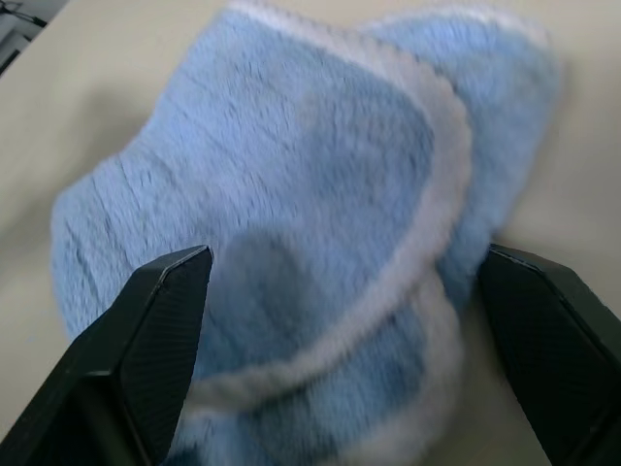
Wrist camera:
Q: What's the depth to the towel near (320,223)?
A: The range from the camera to the towel near (320,223) is 3.7 inches.
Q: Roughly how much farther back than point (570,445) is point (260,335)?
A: The distance from the camera to point (260,335) exceeds that to point (570,445) by 1.1 inches.
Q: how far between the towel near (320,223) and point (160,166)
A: The distance of the towel near (320,223) from point (160,166) is about 2.6 inches.
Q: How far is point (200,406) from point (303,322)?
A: The direct distance between point (200,406) and point (303,322) works out to 1.3 inches.
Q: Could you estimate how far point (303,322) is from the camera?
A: Point (303,322) appears at a camera distance of 3.5 inches.
